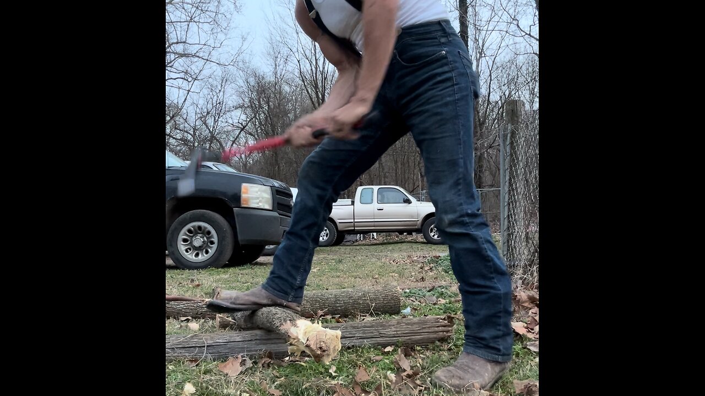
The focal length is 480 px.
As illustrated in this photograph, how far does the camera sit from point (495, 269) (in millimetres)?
1748

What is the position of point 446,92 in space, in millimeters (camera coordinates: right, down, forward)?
(338, -381, 1721)

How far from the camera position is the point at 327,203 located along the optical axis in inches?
82.5

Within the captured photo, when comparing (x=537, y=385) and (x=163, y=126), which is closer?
(x=163, y=126)

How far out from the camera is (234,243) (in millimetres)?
6070

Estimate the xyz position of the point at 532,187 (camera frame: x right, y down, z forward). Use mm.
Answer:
(1681, -95, 4461)

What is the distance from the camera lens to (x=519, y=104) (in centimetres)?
467

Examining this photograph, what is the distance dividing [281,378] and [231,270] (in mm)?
4309

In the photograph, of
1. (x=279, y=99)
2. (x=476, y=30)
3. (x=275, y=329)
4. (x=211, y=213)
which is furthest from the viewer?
(x=476, y=30)

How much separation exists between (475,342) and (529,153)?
3.09m

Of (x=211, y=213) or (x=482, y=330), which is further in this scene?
(x=211, y=213)

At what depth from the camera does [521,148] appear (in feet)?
15.0

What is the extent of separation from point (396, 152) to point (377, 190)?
184 centimetres

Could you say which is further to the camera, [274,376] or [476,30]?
[476,30]

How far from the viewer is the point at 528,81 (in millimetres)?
5684

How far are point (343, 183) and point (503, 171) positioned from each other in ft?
10.2

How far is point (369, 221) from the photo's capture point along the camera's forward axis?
13.1m

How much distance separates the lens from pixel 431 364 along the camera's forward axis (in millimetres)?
2141

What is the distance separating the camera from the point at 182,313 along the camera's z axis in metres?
3.04

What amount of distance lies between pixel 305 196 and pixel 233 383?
803mm

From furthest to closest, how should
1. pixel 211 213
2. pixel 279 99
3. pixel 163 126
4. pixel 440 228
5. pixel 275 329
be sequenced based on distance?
pixel 211 213 → pixel 279 99 → pixel 275 329 → pixel 440 228 → pixel 163 126

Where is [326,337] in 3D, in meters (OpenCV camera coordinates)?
(-0.12, 0.63, 2.15)

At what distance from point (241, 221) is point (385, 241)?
9.75 meters
